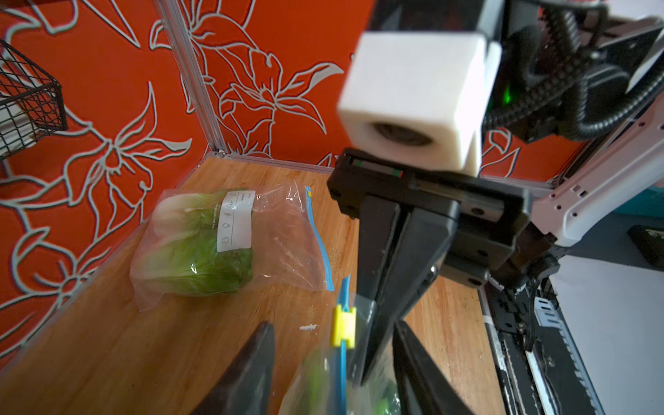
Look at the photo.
**Question:** How far forward, along the gripper's axis, is the cabbage at [193, 248] from the tips of the jaws?
**Answer:** 23.7 centimeters

**Question:** I need to center on the cabbage at [193, 248]. Shift left or right?
**Answer:** Left

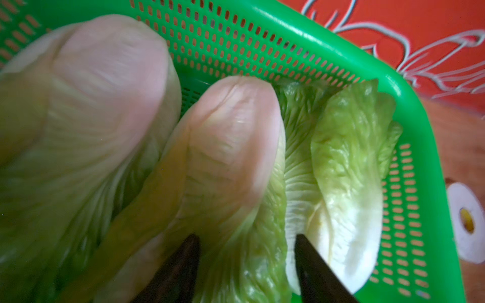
**Question:** How far forward, along the gripper's axis, is the green basket at [288, 39] from the tips of the jaws?
**Answer:** 11.9 centimeters

**Question:** I need to center on the green basket at [288, 39]. Shift left or right?
**Answer:** Right

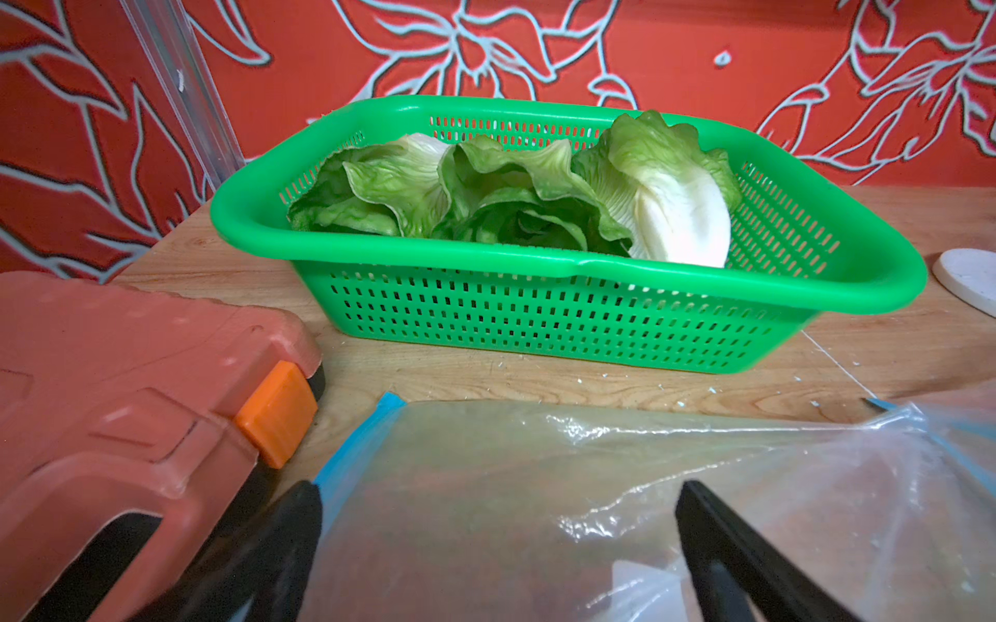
**Question:** How far forward, along the gripper's axis, is the orange case at [107, 378] from the tips of the jaws?
**Answer:** 5.6 centimeters

**Question:** I need to center on the orange case at [107, 378]. Shift left or right?
**Answer:** Left

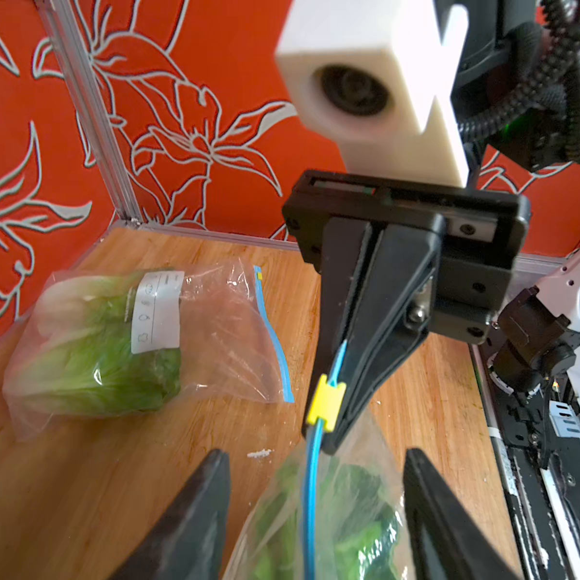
**Question:** How far forward, along the gripper's axis, is the yellow slider at [323, 404] from the tips of the jaws?
**Answer:** 1.6 centimeters

